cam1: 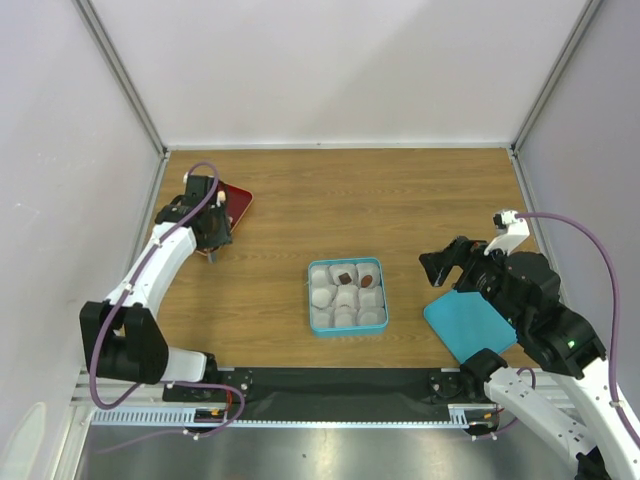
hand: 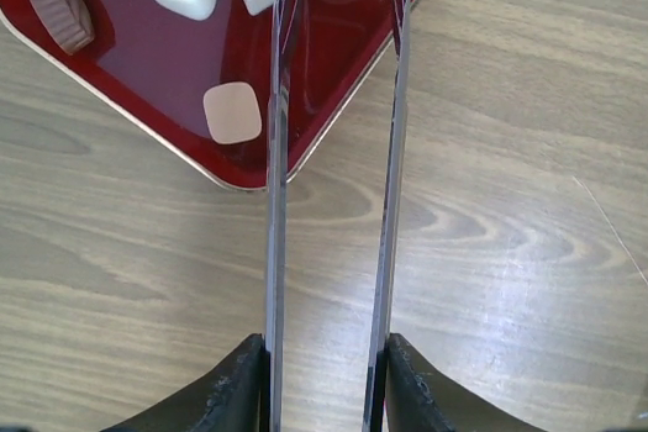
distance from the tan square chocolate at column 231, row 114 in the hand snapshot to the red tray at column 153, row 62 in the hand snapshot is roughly 4.9 cm
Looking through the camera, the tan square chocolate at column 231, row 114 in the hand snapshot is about 23.6 cm away.
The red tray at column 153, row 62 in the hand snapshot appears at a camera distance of 24.0 cm.
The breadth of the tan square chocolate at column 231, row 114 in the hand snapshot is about 2.6 cm.
